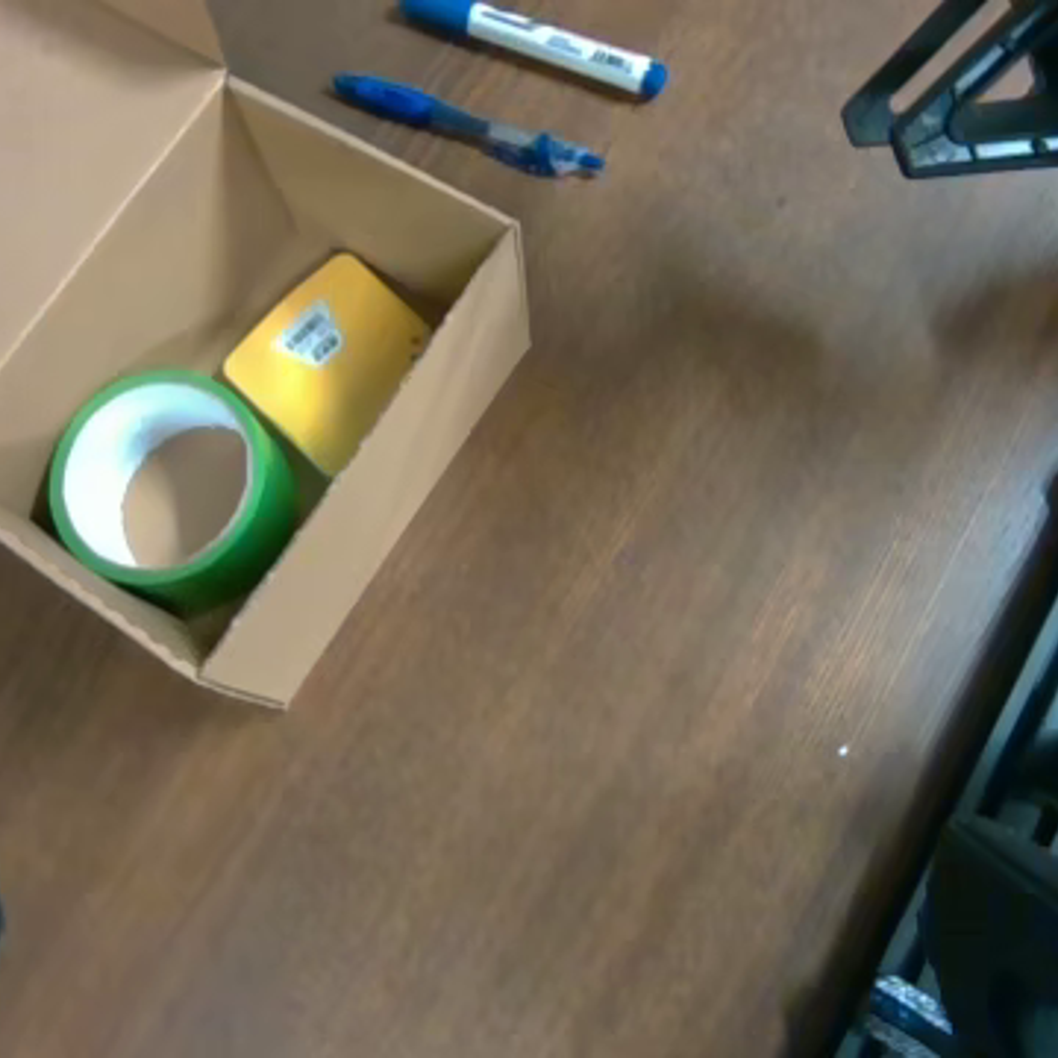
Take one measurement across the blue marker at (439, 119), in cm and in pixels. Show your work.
Physical size ≈ 13.9 cm
Edge pixels: (336, 85), (599, 173)
Apparent size = √((599 − 336)² + (173 − 85)²) = 277 px
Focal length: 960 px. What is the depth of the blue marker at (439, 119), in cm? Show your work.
Depth = focal length × physical size ÷ apparent size = 960 × 13.9 ÷ 277 = 48.2 cm
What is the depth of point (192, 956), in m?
0.379
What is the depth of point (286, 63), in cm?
48.4
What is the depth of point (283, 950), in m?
0.376
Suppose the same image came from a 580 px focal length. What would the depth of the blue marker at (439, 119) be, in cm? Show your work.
Depth = focal length × physical size ÷ apparent size = 580 × 13.9 ÷ 277 = 29.1 cm
